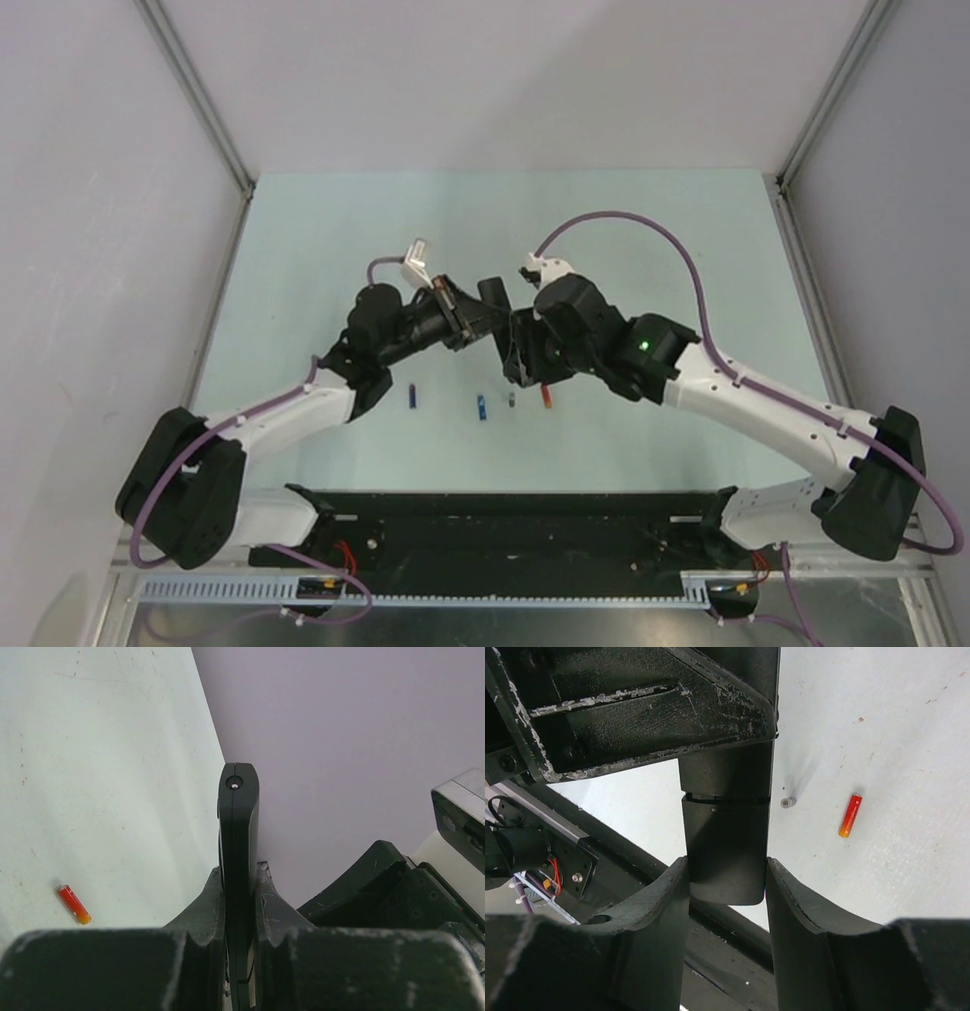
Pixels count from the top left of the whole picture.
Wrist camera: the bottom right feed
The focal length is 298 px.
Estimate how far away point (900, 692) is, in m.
0.272
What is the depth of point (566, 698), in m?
0.098
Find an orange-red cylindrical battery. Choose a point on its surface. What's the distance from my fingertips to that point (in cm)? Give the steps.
Where the fingertips would meet: at (728, 864), depth: about 14.9 cm
Orange-red cylindrical battery: at (850, 815), depth: about 29.2 cm
Forward = object depth - fingertip depth = 29.2 - 14.9 = 14.3 cm
Right of the fingertips: about 12.0 cm
Down from the fingertips: about -3.2 cm
Total distance = sqrt(forward^2 + right^2 + down^2) = sqrt(14.3^2 + 12.0^2 + (-3.2)^2) = 18.9 cm
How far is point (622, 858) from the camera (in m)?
0.417
